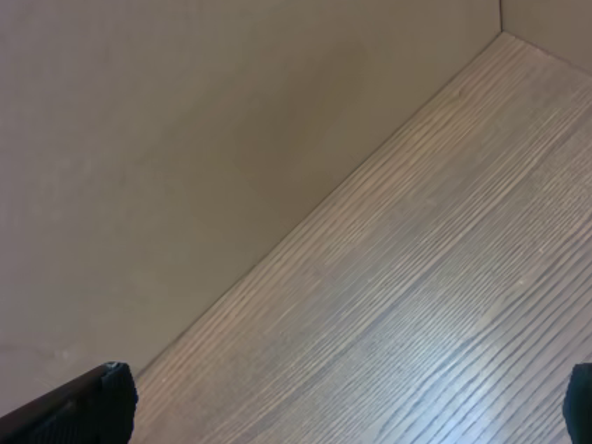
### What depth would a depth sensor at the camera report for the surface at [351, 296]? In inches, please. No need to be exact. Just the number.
21

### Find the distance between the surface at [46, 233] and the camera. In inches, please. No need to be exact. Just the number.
16

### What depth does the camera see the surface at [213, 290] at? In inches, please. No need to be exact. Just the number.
23

